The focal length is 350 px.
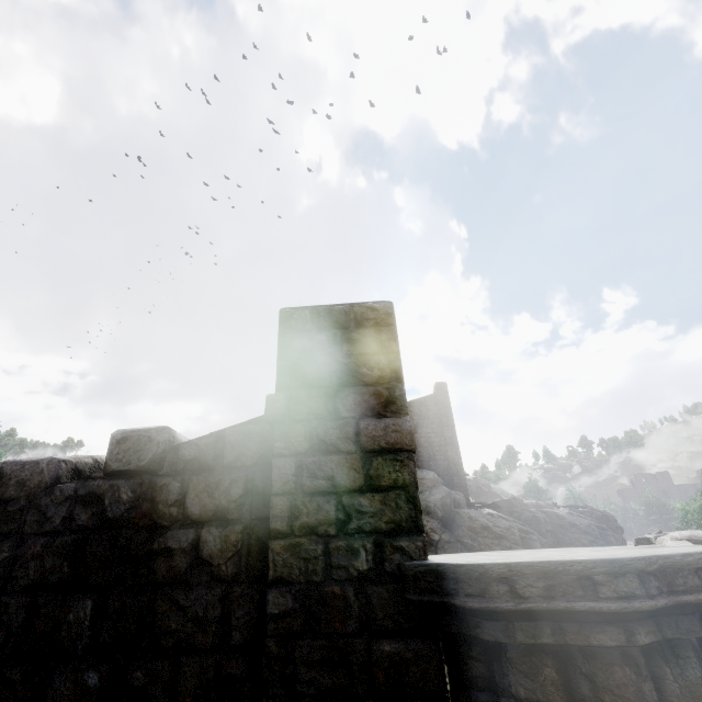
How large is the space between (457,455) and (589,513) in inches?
541

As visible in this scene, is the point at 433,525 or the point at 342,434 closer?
the point at 342,434

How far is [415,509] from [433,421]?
35578 millimetres

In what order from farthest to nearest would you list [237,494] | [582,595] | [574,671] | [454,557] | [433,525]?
1. [433,525]
2. [237,494]
3. [454,557]
4. [574,671]
5. [582,595]

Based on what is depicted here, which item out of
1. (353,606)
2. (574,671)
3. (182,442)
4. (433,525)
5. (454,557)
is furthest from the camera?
(433,525)

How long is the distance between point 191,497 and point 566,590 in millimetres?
3136

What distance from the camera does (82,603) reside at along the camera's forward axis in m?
3.11

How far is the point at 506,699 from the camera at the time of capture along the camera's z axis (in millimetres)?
2150

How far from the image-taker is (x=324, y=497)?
3.06 m

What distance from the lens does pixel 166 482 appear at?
3523 mm

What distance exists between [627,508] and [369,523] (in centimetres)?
9847

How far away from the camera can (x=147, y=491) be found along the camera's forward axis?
350cm

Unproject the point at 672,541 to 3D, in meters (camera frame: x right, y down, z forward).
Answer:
(3.11, 1.84, 3.39)

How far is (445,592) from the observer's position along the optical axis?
7.77 feet

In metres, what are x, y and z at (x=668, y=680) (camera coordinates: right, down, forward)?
(1.83, 1.90, 2.02)

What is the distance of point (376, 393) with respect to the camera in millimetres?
3461

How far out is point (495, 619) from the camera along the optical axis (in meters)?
2.19

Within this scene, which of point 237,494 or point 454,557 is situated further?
point 237,494

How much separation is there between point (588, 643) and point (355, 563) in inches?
60.9

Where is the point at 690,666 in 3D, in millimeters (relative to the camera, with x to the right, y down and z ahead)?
(1985, 1844, 2053)

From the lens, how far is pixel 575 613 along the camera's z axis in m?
2.03

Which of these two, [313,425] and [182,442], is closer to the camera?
[313,425]

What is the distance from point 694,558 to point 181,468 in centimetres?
403
